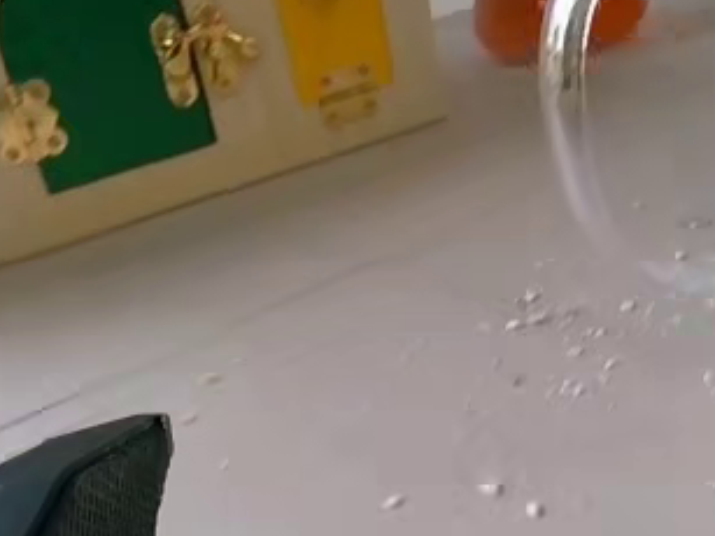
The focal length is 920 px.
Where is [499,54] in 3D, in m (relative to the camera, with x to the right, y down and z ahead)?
(0.076, -0.112, 0.505)

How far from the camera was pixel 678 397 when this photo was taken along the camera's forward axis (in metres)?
0.18

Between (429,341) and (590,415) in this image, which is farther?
(429,341)

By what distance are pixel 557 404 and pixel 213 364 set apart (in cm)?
9.3

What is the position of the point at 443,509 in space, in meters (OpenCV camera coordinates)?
(0.016, 0.045, 0.166)

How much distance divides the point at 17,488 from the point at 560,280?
19.0cm

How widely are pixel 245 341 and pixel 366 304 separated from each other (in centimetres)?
3.5

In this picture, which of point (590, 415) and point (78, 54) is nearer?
point (590, 415)

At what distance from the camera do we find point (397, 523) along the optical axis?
0.17 m

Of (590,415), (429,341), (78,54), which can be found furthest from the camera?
(78,54)

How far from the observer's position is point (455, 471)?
177 mm

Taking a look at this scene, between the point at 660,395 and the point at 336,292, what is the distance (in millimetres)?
107

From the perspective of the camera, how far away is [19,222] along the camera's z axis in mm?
338

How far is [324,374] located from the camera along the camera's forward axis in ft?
0.73

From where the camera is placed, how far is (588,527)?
15.4 cm

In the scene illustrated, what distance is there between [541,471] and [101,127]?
233 mm

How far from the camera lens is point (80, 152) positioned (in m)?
0.34

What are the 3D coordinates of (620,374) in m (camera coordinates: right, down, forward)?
(0.057, 0.023, 0.198)

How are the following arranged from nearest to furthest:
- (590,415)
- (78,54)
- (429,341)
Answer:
(590,415), (429,341), (78,54)

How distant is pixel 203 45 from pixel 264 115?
0.116 feet

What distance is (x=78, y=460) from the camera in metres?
0.08

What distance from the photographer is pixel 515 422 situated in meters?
0.19

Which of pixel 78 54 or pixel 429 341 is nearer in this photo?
pixel 429 341
